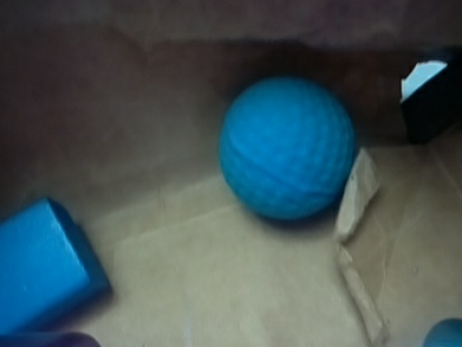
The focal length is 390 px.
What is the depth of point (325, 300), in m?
0.113
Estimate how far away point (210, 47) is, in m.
0.103
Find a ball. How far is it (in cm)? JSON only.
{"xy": [286, 139], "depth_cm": 9.8}
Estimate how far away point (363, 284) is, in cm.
10.8
